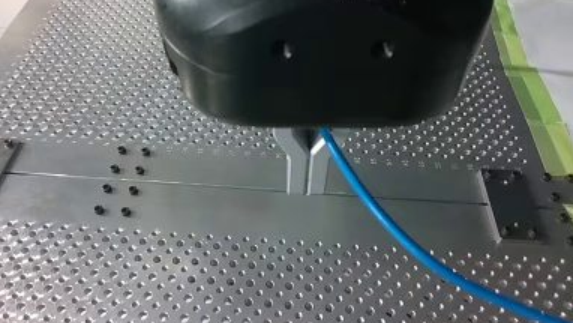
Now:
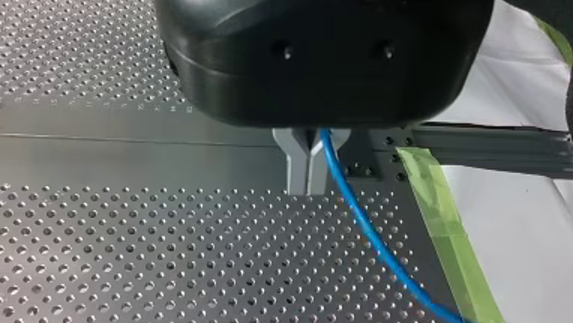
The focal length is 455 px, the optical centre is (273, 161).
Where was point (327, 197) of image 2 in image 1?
[482, 261]
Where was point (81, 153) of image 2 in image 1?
[223, 202]
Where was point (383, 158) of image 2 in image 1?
[549, 217]
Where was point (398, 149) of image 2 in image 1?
[566, 206]
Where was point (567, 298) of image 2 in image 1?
out of view
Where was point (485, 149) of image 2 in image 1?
out of view
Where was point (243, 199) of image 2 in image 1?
[384, 257]
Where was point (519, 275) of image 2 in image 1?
out of view
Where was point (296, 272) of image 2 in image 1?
out of view
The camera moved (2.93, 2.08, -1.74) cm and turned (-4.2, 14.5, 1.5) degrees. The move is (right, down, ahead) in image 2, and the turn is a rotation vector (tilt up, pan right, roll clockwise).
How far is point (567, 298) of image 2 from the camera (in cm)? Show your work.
Same point in image 1: out of view, so can't triangulate
Depth by eye ≈ 53.8 cm
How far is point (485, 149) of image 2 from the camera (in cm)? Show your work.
Same point in image 1: out of view, so can't triangulate
Depth by eye ≈ 67.2 cm
